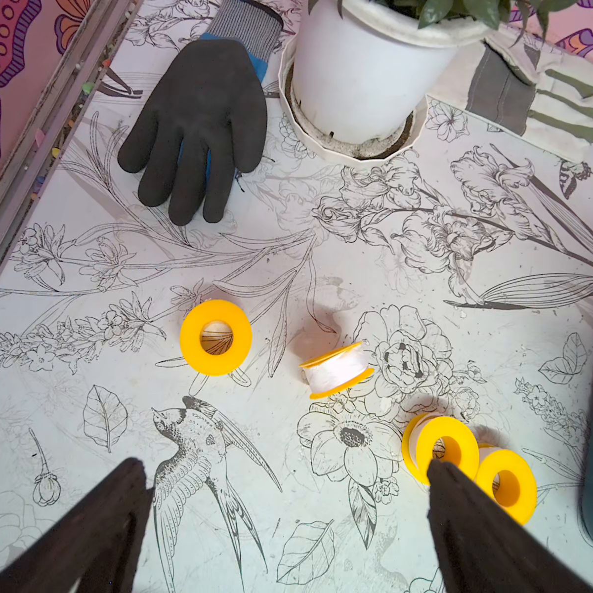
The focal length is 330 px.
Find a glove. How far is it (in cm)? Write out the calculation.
Position in the image: (198, 130)
Endpoints: (162, 77), (264, 143)
Size in pixels = √((264 − 162)² + (143 − 77)²) = 121 px
True size ≈ 11.2 cm
Depth = focal length × true size / size in pixels = 330 × 11.2 / 121 = 30.5 cm
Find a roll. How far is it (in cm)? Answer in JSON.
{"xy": [505, 478], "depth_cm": 29.8}
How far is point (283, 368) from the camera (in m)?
0.303
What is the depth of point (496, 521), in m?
0.069
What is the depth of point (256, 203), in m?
0.332
